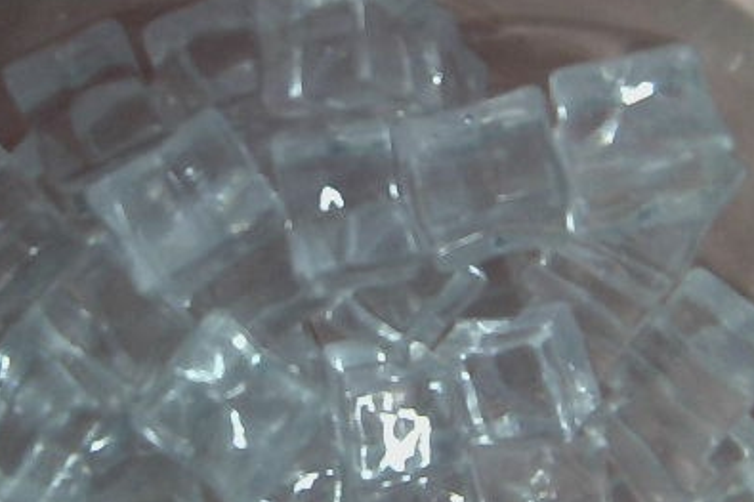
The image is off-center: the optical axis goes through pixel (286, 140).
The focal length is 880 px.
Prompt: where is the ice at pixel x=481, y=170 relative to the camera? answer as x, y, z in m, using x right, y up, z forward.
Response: 0.031, -0.005, 0.140

